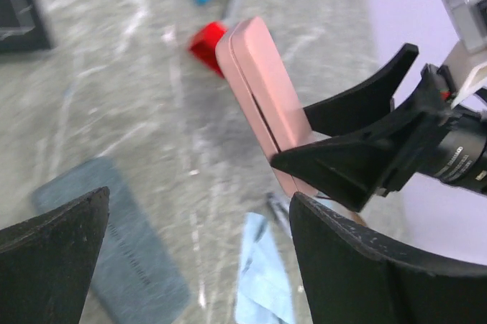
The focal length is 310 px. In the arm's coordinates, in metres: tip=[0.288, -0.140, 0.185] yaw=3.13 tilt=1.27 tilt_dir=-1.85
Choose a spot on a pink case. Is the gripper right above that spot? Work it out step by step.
Pink case: at (248, 57)
Going straight down, the gripper lands at: (83, 219)
Gap right in the image ≈ 0.057 m
Gap up in the image ≈ 0.111 m
Image right, in the arm's axes = (cos(yaw), sin(yaw)) = (cos(3.13), sin(3.13)) = (-1.000, 0.012)
Image up, in the arm's axes = (-sin(yaw), cos(yaw)) = (-0.012, -1.000)
Move = gap right * image right + gap up * image up = 0.057 * (-1.000, 0.012) + 0.111 * (-0.012, -1.000) = (-0.058, -0.110) m
Target = tip + move = (0.288, -0.140) + (-0.058, -0.110) = (0.230, -0.250) m
Distance to move = sqrt((-0.058)^2 + (-0.110)^2) = 0.124 m
Lined up (within 0.02 m)? 0.124 >= 0.02, so no
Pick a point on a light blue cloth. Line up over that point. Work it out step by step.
Light blue cloth: at (263, 307)
Going straight down, the gripper lands at: (83, 219)
Gap right in the image ≈ 0.237 m
Gap up in the image ≈ -0.096 m
Image right, in the arm's axes = (cos(yaw), sin(yaw)) = (cos(3.13), sin(3.13)) = (-1.000, 0.012)
Image up, in the arm's axes = (-sin(yaw), cos(yaw)) = (-0.012, -1.000)
Move = gap right * image right + gap up * image up = 0.237 * (-1.000, 0.012) + (-0.096) * (-0.012, -1.000) = (-0.236, 0.099) m
Target = tip + move = (0.288, -0.140) + (-0.236, 0.099) = (0.052, -0.041) m
Distance to move = sqrt((-0.236)^2 + 0.099^2) = 0.256 m
Lined up already (within 0.02 m)? 0.256 >= 0.02, so no
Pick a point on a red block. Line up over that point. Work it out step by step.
Red block: at (203, 42)
Going straight down, the gripper lands at: (83, 219)
Gap right in the image ≈ 0.100 m
Gap up in the image ≈ 0.207 m
Image right, in the arm's axes = (cos(yaw), sin(yaw)) = (cos(3.13), sin(3.13)) = (-1.000, 0.012)
Image up, in the arm's axes = (-sin(yaw), cos(yaw)) = (-0.012, -1.000)
Move = gap right * image right + gap up * image up = 0.100 * (-1.000, 0.012) + 0.207 * (-0.012, -1.000) = (-0.102, -0.206) m
Target = tip + move = (0.288, -0.140) + (-0.102, -0.206) = (0.186, -0.346) m
Distance to move = sqrt((-0.102)^2 + (-0.206)^2) = 0.230 m
Lined up already (within 0.02 m)? 0.230 >= 0.02, so no
